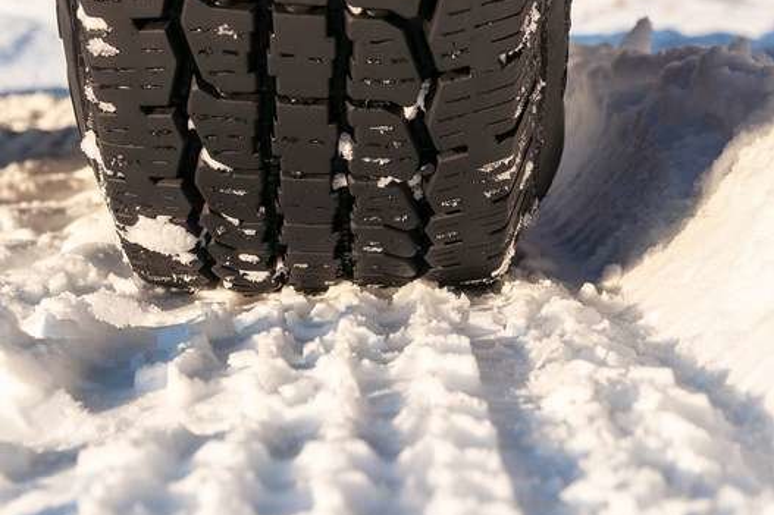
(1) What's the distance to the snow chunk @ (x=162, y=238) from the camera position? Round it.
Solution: 83 centimeters
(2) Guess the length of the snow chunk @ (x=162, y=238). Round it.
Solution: 4 centimeters
